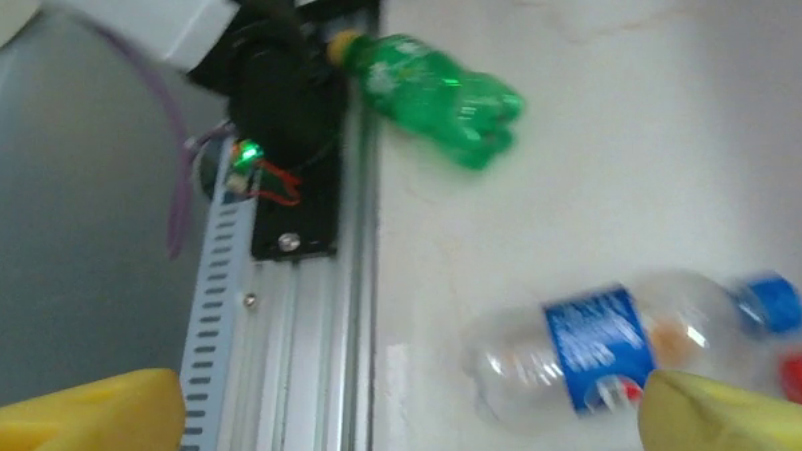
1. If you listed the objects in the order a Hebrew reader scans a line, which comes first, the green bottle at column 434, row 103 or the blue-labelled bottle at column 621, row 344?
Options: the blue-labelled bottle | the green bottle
the blue-labelled bottle
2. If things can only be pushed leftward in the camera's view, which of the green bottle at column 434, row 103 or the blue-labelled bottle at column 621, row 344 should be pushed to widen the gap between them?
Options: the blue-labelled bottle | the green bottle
the green bottle
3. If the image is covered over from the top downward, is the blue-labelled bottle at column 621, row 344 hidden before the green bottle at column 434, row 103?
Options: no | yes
no
